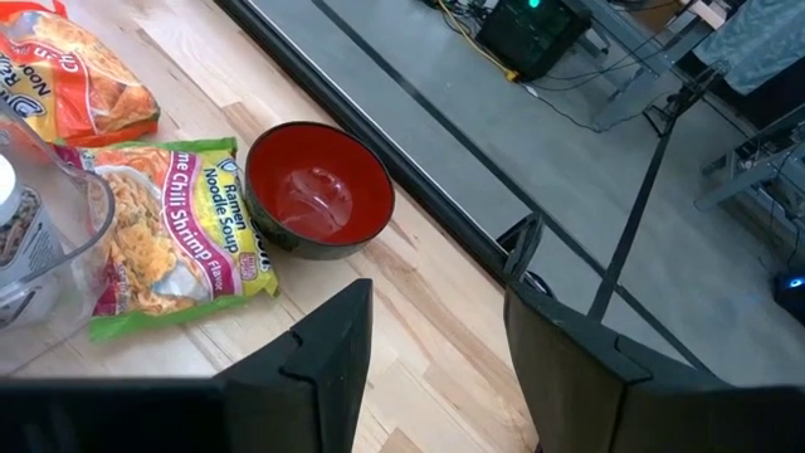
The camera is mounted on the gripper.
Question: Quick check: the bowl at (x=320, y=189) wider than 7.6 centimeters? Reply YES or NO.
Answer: YES

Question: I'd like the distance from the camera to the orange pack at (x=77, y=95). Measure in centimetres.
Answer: 29.3 centimeters

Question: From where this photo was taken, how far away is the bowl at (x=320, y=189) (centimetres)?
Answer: 33.8 centimeters

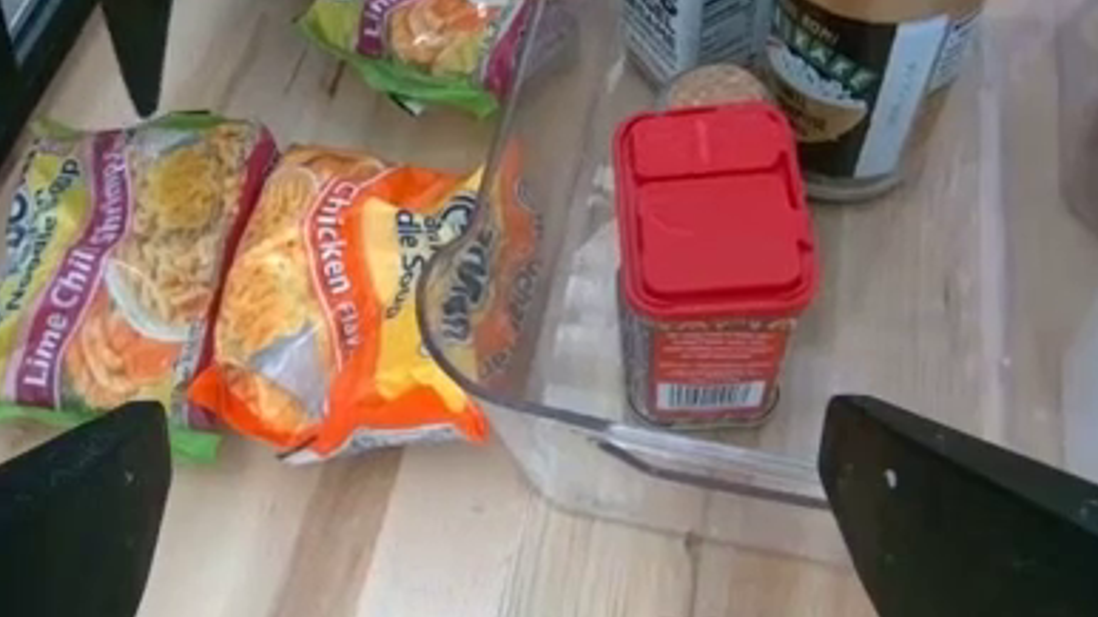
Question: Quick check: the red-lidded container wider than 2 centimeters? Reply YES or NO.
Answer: YES

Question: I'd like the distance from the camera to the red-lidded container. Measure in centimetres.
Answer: 23.7 centimeters

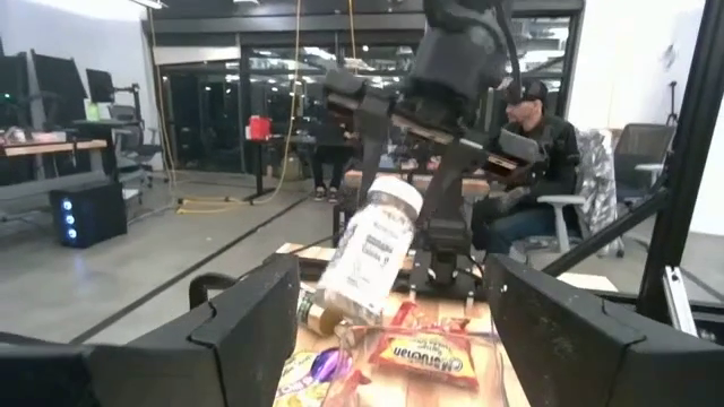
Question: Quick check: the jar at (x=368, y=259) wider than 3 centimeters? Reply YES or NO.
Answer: YES

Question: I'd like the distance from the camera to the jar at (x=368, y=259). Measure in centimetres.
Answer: 26.4 centimeters

